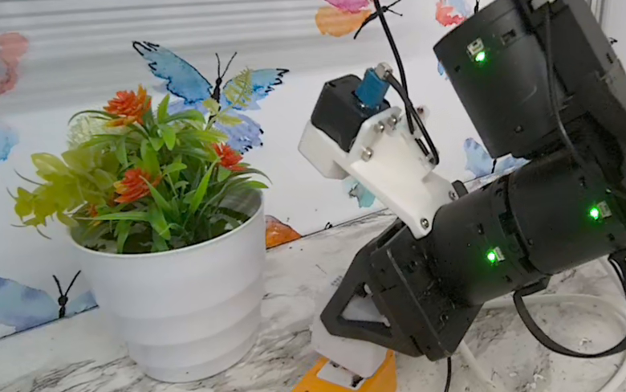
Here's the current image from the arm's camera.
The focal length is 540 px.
How far does the spot at (x=231, y=279) lie from the point of view of this shot?

In this image, the depth of the spot at (x=231, y=279) is roughly 412 mm.

Who is nearer to the camera, the spot at (x=169, y=25) or the spot at (x=370, y=290)?

Of the spot at (x=169, y=25) and the spot at (x=370, y=290), the one in front from the camera's view is the spot at (x=370, y=290).

What is the direct line distance between the spot at (x=253, y=298) and the spot at (x=231, y=279)?

Between the spot at (x=253, y=298) and the spot at (x=231, y=279), the distance is 32 mm.

Please determine how far apart the spot at (x=370, y=290) and the spot at (x=169, y=25) are.

Straight-line distance, the spot at (x=370, y=290) to the spot at (x=169, y=25): 347 mm.

When you look at this picture and think about how far things are from the camera, which would you say is nearer, the spot at (x=73, y=191) or the spot at (x=286, y=306)?

Weighing the spot at (x=73, y=191) against the spot at (x=286, y=306) for camera distance, the nearer is the spot at (x=73, y=191).

I'd like the distance from the camera to the spot at (x=234, y=260).

The spot at (x=234, y=260) lies at roughly 407 mm from the camera.

